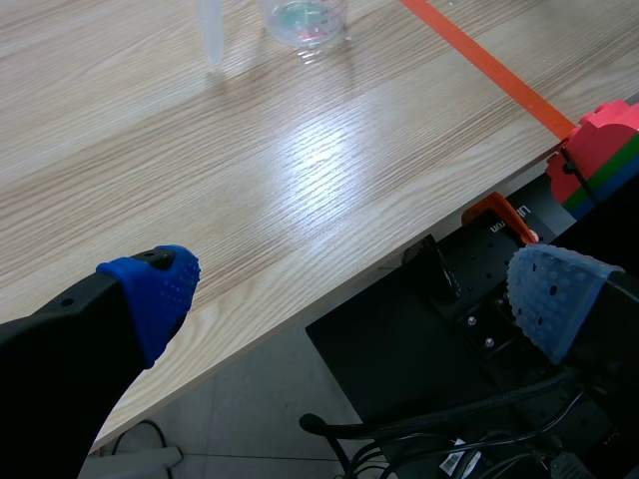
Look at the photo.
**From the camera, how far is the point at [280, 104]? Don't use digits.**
thirty-one centimetres

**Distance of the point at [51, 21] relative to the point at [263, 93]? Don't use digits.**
twenty-two centimetres

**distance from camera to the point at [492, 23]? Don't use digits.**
thirty-five centimetres

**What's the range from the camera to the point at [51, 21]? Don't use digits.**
thirty-six centimetres

